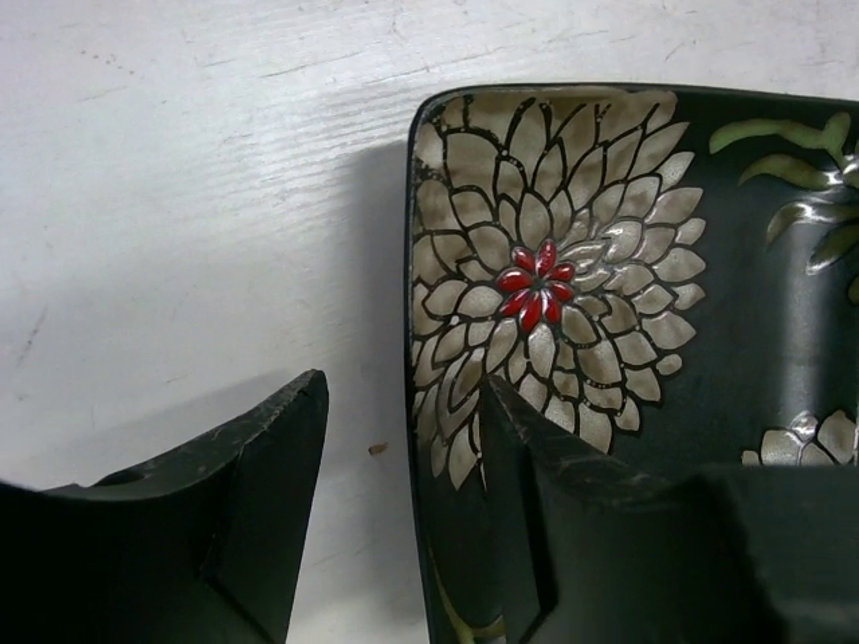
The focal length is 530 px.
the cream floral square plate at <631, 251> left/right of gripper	Right.
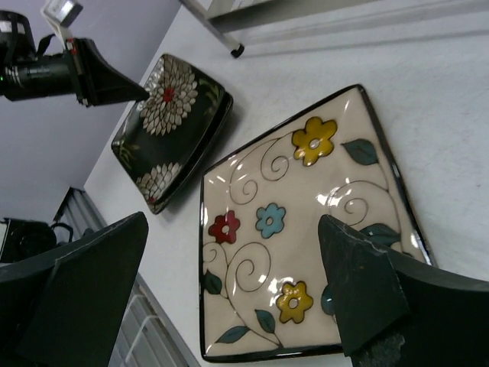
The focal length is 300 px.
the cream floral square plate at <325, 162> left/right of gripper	Right.
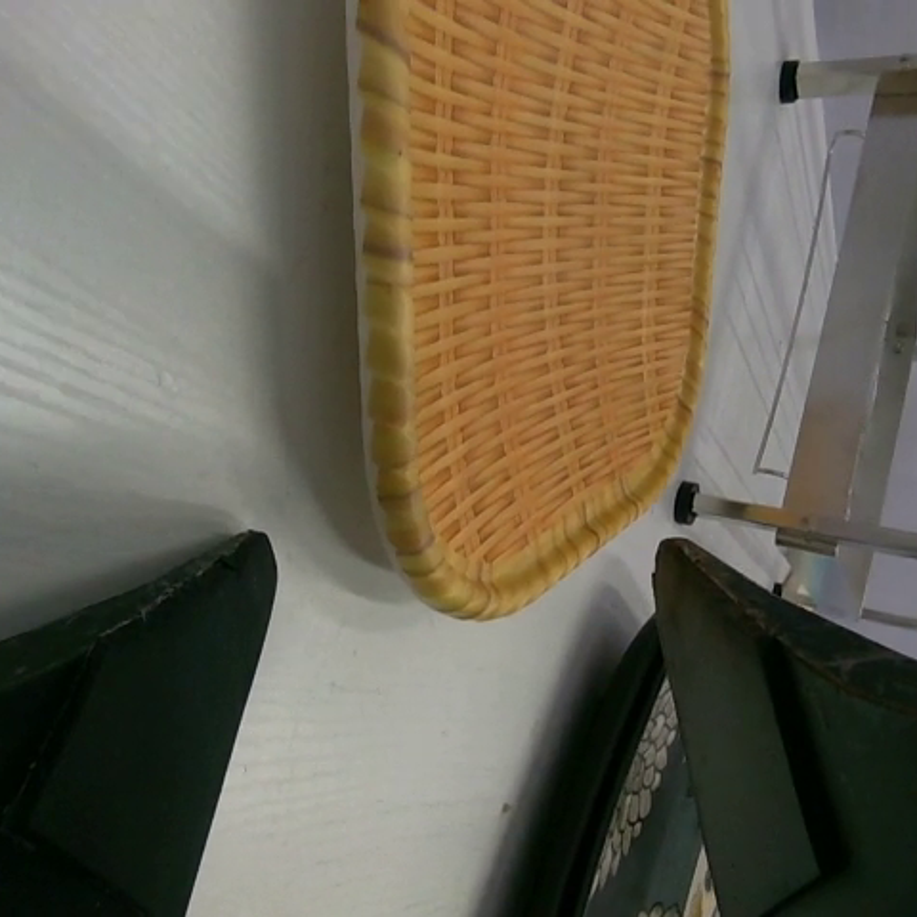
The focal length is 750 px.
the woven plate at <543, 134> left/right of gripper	Right.
